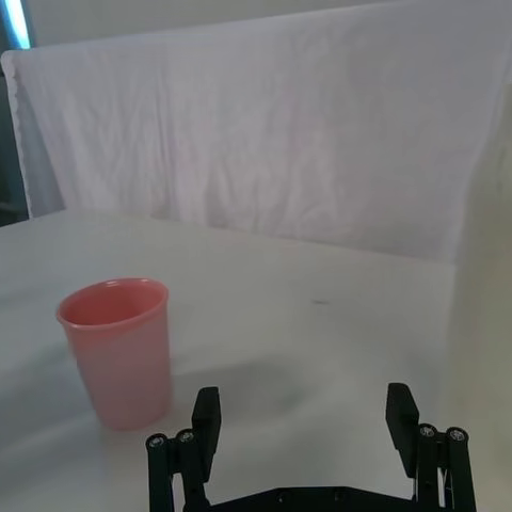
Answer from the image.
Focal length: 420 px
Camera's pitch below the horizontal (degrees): 21
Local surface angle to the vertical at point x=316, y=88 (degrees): 1
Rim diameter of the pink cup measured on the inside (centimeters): 6.1
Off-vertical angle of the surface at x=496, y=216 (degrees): 2
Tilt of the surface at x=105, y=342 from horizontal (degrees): 81
